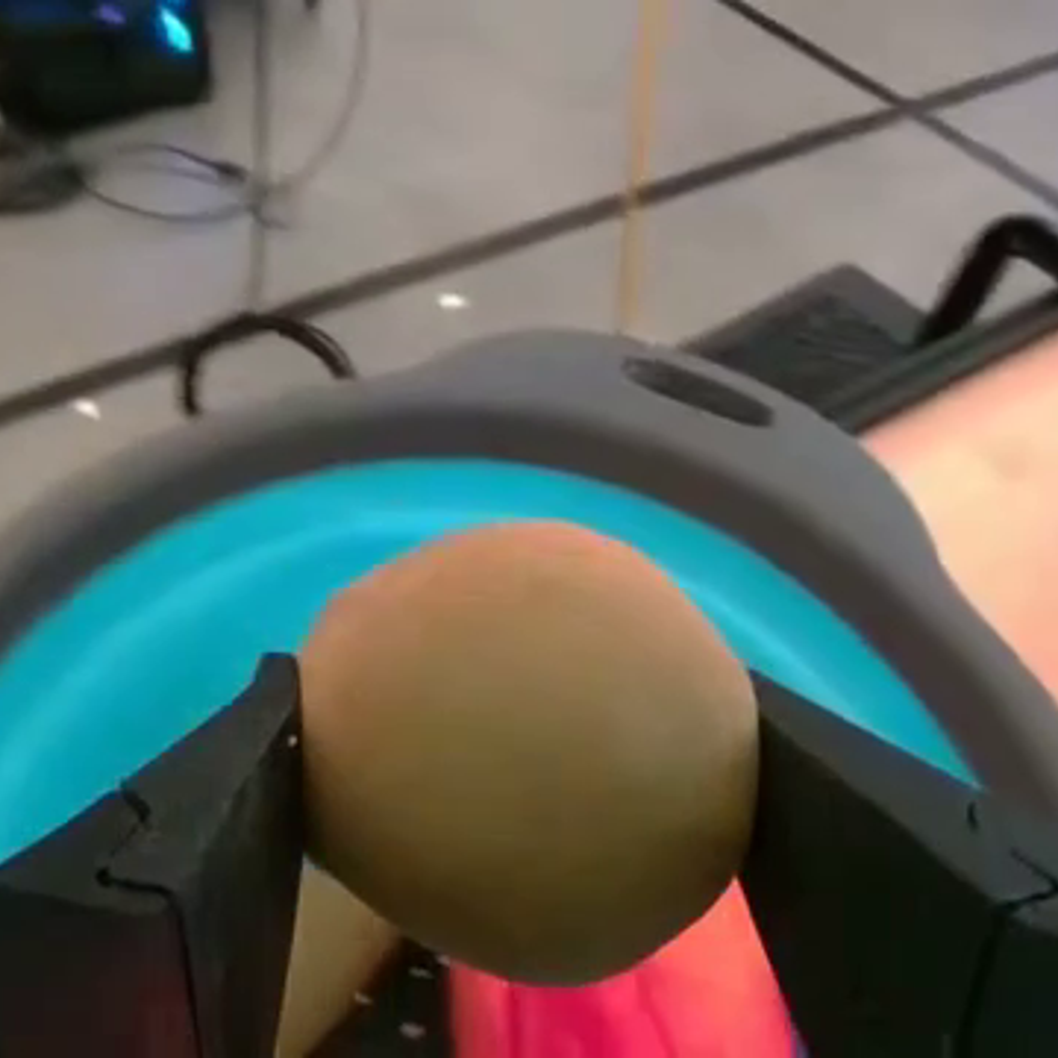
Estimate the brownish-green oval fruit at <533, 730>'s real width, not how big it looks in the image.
4.4 cm
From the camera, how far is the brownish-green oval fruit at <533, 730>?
8.6 cm
